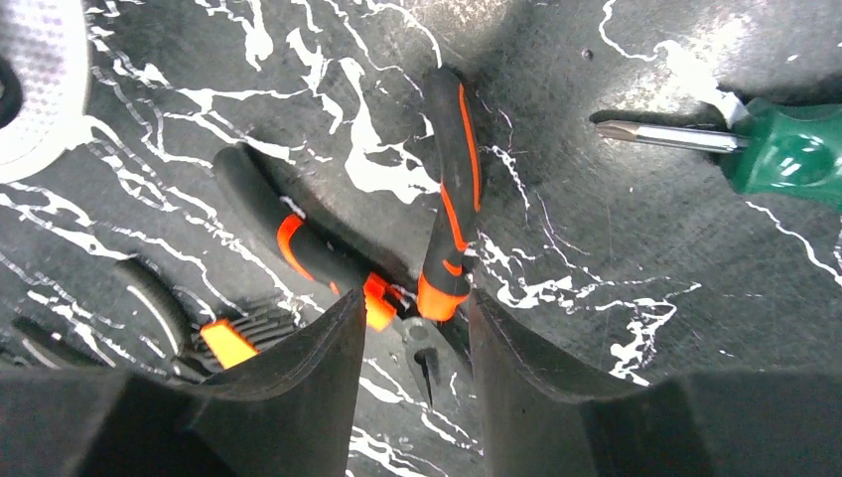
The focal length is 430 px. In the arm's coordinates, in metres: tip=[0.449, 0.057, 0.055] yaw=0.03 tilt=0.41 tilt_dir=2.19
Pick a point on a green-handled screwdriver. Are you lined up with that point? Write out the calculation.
Green-handled screwdriver: at (781, 146)
Going straight down, the gripper lands at: (421, 242)
Gap right in the image: about 0.102 m
Gap up in the image: about 0.056 m
Image right, in the arm's axes = (cos(yaw), sin(yaw)) = (cos(0.03), sin(0.03)) = (1.000, 0.030)
Image up, in the arm's axes = (-sin(yaw), cos(yaw)) = (-0.030, 1.000)
Move = gap right * image right + gap up * image up = 0.102 * (1.000, 0.030) + 0.056 * (-0.030, 1.000) = (0.100, 0.059) m
Goal = tip + move = (0.449, 0.057) + (0.100, 0.059) = (0.549, 0.116) m
Distance to move = sqrt(0.100^2 + 0.059^2) = 0.116 m
Lined up (within 0.02 m)? 0.116 >= 0.02, so no
